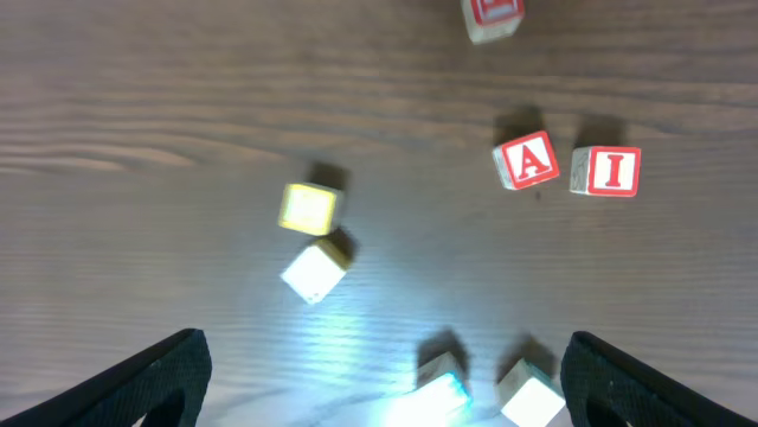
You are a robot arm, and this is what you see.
Seen from the camera, does reaching the plain pale block located at <533, 402> from its right put the hand between the yellow-edged cube located at <312, 201> and the plain pale block located at <533, 402>?
no

Always grabbing the leftmost remaining item in view, which of the yellow-edged cube located at <312, 201> or the plain pale block located at <533, 402> gets picked second?
the plain pale block

Printing this photo line by line beginning at the top, would the plain pale block located at <533, 402> start printing later than the yellow-edged cube located at <312, 201>?
yes

If you slide a card upward over the picture from the bottom, which of the yellow-edged cube located at <312, 201> or the plain pale block located at <533, 402> disappears later?
the yellow-edged cube

